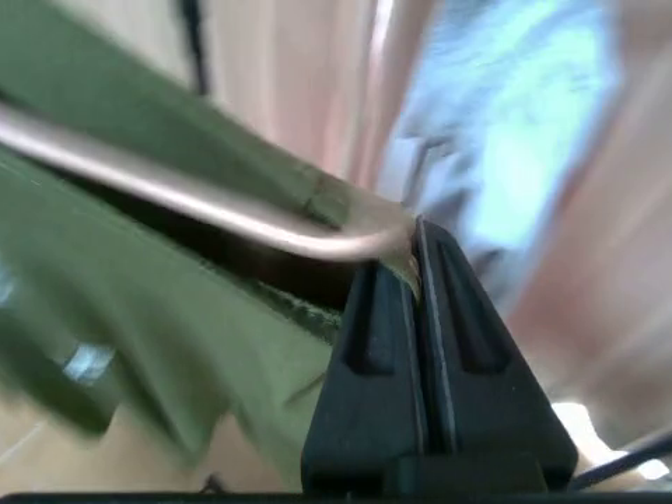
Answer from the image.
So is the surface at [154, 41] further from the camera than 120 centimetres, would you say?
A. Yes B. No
B.
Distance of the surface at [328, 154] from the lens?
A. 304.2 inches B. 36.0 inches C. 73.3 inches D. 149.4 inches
B.
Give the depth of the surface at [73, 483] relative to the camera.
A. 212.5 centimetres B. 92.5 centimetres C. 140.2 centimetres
B.
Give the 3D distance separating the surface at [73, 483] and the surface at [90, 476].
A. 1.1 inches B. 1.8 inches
B.
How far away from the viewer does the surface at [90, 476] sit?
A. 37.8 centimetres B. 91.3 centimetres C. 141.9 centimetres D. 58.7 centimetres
B.
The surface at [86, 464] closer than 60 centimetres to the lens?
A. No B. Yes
A.
